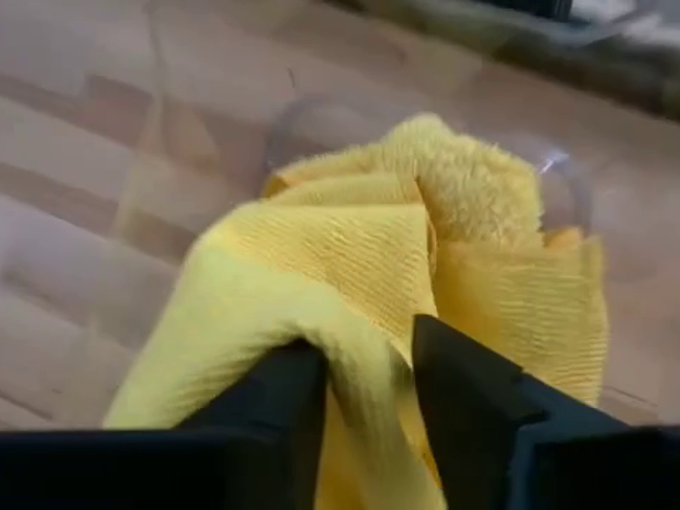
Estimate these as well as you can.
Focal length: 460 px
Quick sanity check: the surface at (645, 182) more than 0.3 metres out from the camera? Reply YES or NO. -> NO.
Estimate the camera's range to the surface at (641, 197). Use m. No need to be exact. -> About 0.20 metres.
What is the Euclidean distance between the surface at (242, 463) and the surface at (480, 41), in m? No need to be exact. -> About 0.22 metres.
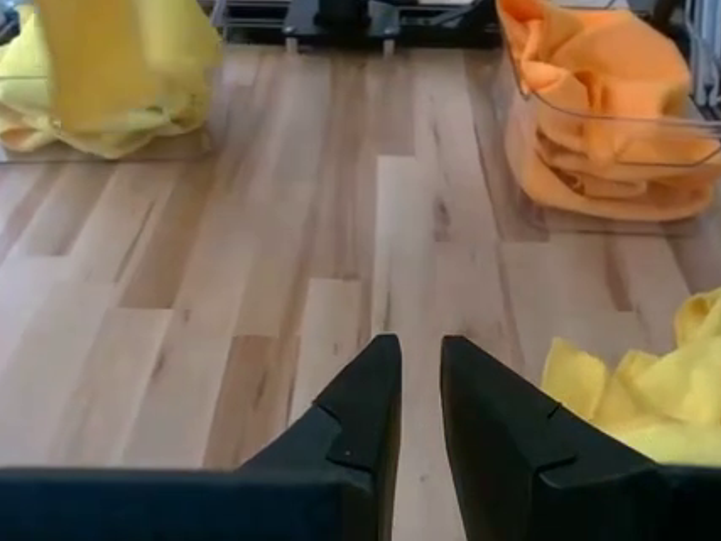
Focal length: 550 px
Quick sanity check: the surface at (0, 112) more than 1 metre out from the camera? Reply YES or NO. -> NO.
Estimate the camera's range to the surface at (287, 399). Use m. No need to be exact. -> About 0.32 metres.
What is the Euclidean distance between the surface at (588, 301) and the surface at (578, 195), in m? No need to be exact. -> About 0.09 metres.
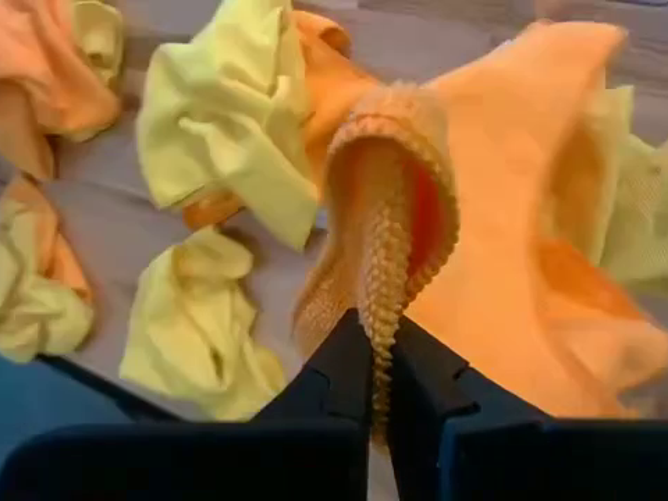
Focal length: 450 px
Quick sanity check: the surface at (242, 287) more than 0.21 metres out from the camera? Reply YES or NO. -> YES.
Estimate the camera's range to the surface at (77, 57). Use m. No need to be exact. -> About 0.45 metres.
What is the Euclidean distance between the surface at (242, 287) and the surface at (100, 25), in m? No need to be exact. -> About 0.31 metres.
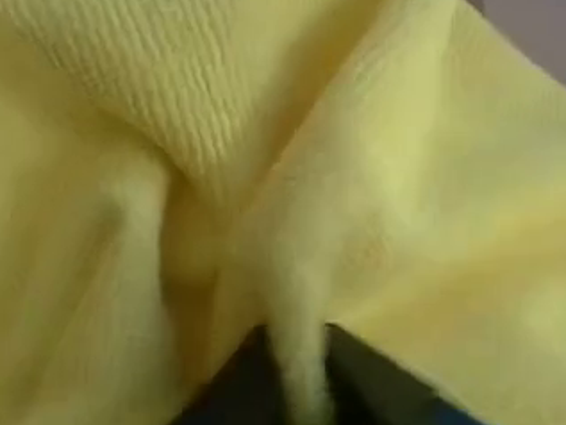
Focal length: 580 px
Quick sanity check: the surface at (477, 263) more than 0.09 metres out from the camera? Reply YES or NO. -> YES.
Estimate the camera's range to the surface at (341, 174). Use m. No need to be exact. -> About 0.10 metres.
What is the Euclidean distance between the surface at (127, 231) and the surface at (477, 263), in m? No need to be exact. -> About 0.07 metres.
